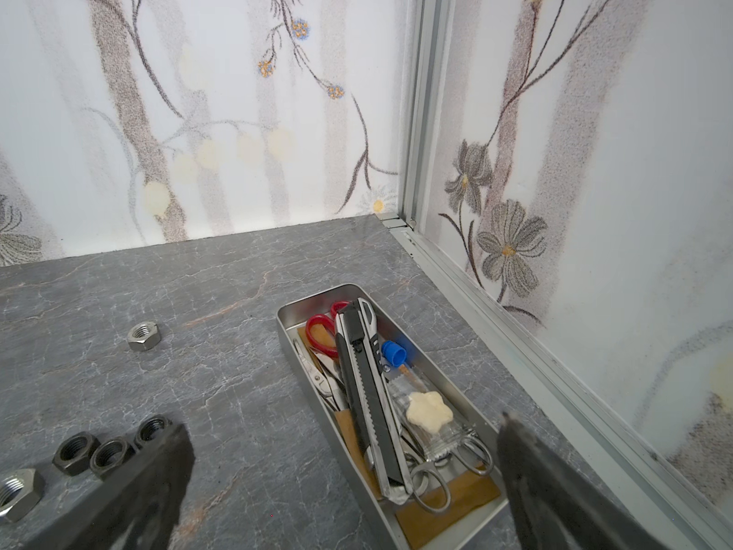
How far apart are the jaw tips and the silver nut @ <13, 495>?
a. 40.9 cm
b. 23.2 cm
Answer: b
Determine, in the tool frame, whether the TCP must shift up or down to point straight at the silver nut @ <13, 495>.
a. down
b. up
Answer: a
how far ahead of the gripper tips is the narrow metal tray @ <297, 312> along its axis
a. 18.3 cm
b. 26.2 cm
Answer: a
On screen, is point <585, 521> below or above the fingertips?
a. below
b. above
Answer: a
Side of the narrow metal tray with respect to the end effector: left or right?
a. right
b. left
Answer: b
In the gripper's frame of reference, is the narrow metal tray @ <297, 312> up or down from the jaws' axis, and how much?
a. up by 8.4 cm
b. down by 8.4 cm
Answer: b
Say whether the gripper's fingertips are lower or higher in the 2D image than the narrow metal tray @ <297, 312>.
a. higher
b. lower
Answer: b
